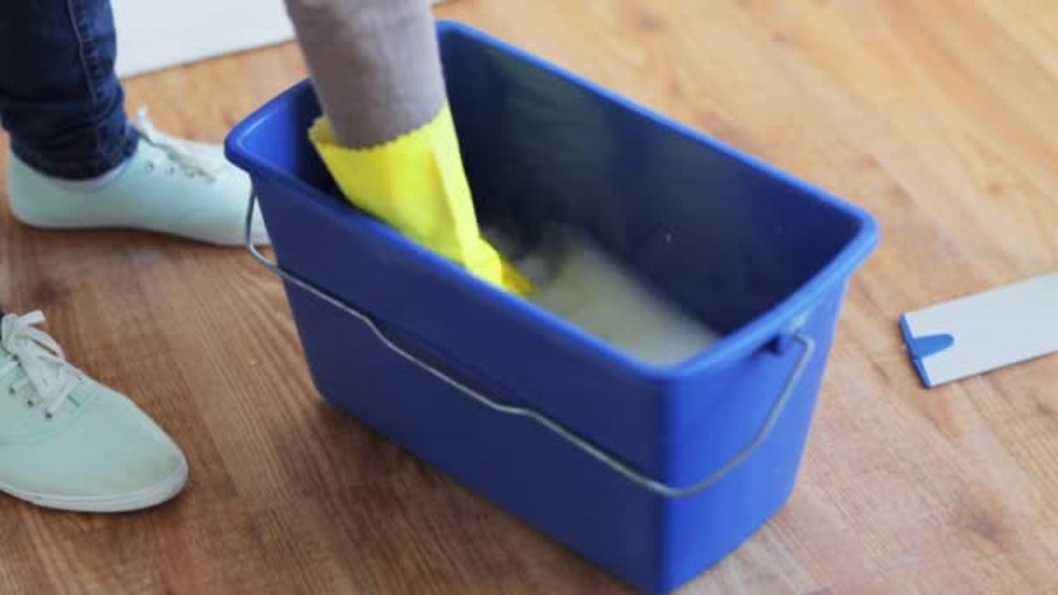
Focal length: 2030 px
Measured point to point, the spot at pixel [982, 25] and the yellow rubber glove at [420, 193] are 93 centimetres apart.
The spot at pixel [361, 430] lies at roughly 183 centimetres from the camera.
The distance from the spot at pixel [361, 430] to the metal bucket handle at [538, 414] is 30 centimetres.
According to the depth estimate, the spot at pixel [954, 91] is 216 centimetres from the camera.
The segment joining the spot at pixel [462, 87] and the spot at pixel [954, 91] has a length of 64 centimetres.
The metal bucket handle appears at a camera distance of 158 centimetres.
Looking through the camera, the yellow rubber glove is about 158 centimetres away.
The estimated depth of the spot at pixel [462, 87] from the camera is 177 centimetres.
